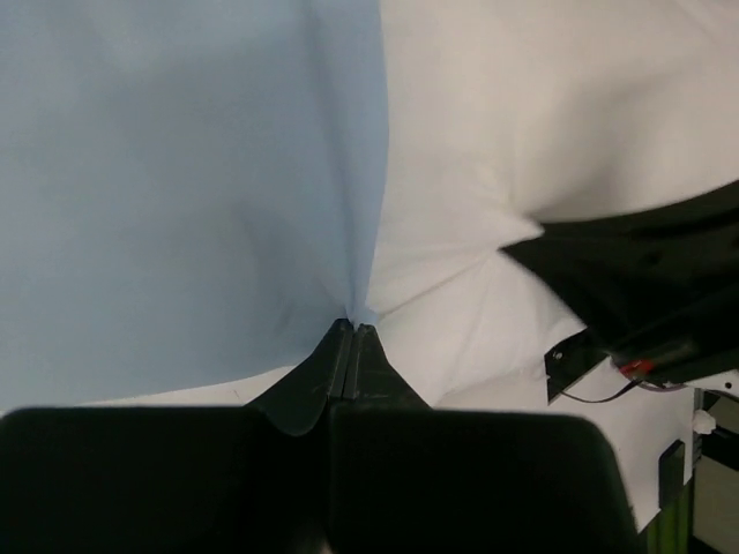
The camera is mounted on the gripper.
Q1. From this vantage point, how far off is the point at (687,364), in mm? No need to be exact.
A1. 197 mm

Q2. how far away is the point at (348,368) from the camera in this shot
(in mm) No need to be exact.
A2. 102 mm

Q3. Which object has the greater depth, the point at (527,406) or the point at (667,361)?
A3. the point at (527,406)

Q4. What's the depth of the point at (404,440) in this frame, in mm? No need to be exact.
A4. 33 mm

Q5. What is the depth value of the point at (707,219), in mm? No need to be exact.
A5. 187 mm

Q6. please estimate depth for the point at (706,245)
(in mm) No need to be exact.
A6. 183 mm

